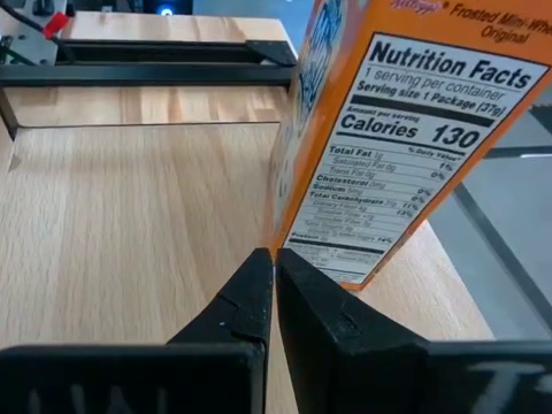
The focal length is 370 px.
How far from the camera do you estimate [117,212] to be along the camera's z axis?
0.522ft

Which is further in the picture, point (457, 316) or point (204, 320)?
point (457, 316)

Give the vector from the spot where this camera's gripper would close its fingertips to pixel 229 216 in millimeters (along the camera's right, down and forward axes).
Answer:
(-23, -14, 59)

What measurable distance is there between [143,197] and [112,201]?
14 mm

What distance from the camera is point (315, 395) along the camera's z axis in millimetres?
70

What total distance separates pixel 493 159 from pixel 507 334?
0.928 meters

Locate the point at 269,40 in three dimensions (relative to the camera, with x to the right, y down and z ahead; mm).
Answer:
(-10, -236, 529)

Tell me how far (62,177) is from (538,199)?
2.041 meters

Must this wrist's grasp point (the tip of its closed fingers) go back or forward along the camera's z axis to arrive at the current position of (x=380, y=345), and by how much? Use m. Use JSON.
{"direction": "back", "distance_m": 0.051}

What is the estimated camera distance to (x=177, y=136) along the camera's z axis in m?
0.194

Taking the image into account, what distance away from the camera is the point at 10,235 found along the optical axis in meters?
0.143

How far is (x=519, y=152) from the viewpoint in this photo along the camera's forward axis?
1966 millimetres

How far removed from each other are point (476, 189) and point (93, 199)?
72.90 inches

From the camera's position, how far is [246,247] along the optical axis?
0.160 meters

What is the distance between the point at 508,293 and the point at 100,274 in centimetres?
158.5

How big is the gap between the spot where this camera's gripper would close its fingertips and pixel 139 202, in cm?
8.5

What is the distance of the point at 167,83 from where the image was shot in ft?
1.489

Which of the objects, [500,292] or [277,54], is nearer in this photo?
[277,54]

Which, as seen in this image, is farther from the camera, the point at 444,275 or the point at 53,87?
the point at 53,87

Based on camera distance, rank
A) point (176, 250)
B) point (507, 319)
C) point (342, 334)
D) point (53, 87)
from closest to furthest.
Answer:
point (342, 334), point (176, 250), point (53, 87), point (507, 319)

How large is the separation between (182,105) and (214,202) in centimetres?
30.5

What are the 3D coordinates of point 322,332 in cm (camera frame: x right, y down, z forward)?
(0.8, 2.1, 6.4)

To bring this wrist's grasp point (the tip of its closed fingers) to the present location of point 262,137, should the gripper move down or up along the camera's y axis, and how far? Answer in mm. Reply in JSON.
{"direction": "up", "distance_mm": 56}

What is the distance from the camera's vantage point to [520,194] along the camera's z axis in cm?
176.4

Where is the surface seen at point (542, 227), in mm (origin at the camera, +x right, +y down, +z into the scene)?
(1114, 84, 1654)

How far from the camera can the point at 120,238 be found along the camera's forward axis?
151 mm

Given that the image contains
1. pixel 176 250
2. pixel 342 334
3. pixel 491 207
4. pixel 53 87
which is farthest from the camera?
pixel 491 207
